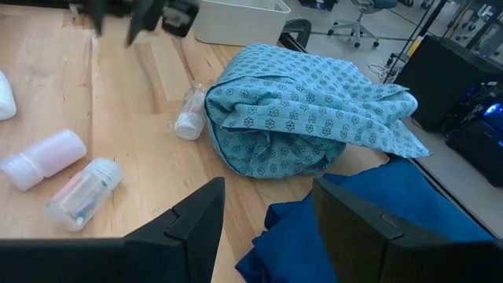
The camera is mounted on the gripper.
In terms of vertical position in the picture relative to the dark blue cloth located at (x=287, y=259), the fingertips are further up.
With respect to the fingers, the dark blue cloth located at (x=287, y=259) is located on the right.
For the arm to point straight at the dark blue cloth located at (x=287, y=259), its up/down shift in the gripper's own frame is 10 cm down.
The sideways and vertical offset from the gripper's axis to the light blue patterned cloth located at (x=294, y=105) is 3 cm right and 1 cm up.
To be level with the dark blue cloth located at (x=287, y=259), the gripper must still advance 6 cm.
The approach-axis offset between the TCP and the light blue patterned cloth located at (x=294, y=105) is 13 cm.
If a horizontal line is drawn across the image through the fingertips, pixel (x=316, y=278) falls below it.
